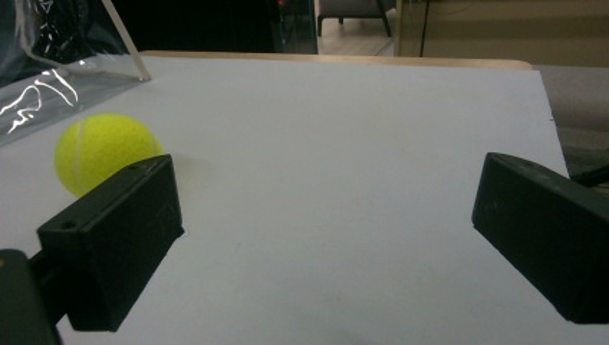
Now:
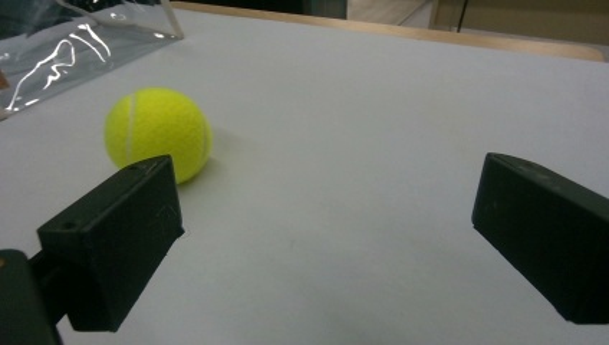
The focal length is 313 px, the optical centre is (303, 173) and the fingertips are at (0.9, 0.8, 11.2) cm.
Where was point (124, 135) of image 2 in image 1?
[72, 157]
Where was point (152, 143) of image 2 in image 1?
[100, 161]
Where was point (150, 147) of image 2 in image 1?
[97, 166]
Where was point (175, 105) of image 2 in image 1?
[124, 127]
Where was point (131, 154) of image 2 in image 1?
[79, 174]
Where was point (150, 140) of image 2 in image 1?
[97, 159]
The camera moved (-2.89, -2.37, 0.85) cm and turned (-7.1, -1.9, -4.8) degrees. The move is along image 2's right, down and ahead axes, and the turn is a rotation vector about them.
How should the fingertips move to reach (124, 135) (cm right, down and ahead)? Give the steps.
Match in image 1: (72, 157)
Lens distortion: small
Without the rotation = (72, 157) rotated by (7.1, 1.9, 4.8) degrees = (87, 100)
Disparity in x = 87 - 124 = -37 px
Pixels from centre = 87 - 303 = -216 px
Depth = (focal length × move right - pixels from centre × move ahead) / disparity = (313 × (-2.89) - (-216) × 0.85) / (-37) = (-904.57 - (-183.6)) / (-37) = -720.97 / (-37) = 19.5 cm
Right of the camera ≈ -11.3 cm
Down from the camera ≈ -2.4 cm
From the fingertips = (right, down, depth) - fingertips = (-11.3, -2.4, 19.5) - (0.9, 0.8, 11.2) = (-12.2, -3.2, 8.3) cm
Would closing now pinch that exact spot? no
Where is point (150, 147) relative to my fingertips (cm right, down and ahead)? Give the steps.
Match in image 1: (97, 166)
Lens distortion: small
Without the rotation = (97, 166) rotated by (7.1, 1.9, 4.8) degrees = (112, 111)
Disparity in x = 112 - 150 = -38 px
Pixels from centre = 112 - 303 = -191 px
Depth = (focal length × move right - pixels from centre × move ahead) / disparity = (313 × (-2.89) - (-191) × 0.85) / (-38) = (-904.57 - (-162.35)) / (-38) = -742.22 / (-38) = 19.5 cm
Right of the camera = (x - centre x) × depth / focal length = (150 - 303) × 19.5 / 313 = -9.5 cm
Down from the camera = (y - centre y) × depth / focal length = (147 - 173) × 19.5 / 313 = -1.6 cm
From the fingertips = (right, down, depth) - fingertips = (-9.5, -1.6, 19.5) - (0.9, 0.8, 11.2) = (-10.4, -2.4, 8.3) cm
Would closing now pinch that exact spot? no
